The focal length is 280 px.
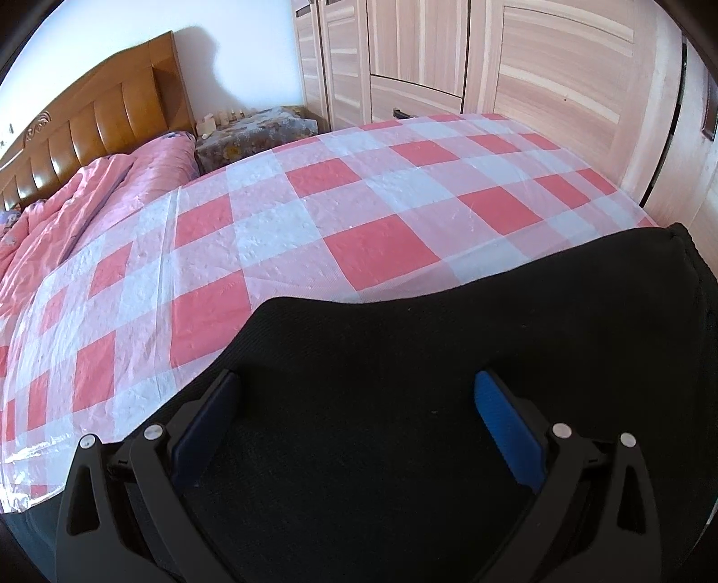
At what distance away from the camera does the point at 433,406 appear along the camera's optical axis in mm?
100

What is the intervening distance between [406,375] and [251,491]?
0.079 metres

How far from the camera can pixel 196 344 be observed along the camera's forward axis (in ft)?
0.473

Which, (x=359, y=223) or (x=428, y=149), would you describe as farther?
(x=428, y=149)

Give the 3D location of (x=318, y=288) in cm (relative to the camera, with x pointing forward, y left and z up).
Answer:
(16.5, 2.4, 0.2)

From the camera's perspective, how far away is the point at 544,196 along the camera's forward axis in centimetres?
22.3

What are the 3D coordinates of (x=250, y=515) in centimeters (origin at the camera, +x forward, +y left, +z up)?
(7.6, 4.2, -8.7)

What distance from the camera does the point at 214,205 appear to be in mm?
232

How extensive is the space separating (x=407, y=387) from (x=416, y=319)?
30 mm

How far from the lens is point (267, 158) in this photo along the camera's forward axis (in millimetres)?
283

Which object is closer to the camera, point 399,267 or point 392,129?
point 399,267

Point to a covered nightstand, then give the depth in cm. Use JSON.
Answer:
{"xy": [256, 134], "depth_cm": 102.5}

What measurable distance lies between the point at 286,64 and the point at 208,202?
148.5cm

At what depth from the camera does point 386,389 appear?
10.3 cm

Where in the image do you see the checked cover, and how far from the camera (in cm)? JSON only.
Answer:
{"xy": [314, 215], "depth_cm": 20.8}

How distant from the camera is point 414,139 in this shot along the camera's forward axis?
0.296 metres

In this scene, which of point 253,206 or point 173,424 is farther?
point 253,206

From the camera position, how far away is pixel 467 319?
0.117 meters

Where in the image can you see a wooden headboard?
(89, 121)

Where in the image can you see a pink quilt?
(80,197)

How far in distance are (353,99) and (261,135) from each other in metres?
0.446
